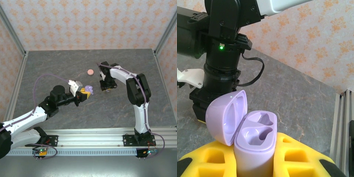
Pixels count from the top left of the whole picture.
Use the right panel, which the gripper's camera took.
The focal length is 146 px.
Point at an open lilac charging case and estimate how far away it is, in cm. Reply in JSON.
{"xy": [255, 147], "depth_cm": 6.5}
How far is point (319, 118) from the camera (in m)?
0.449
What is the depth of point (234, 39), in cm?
20.0
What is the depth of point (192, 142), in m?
0.294
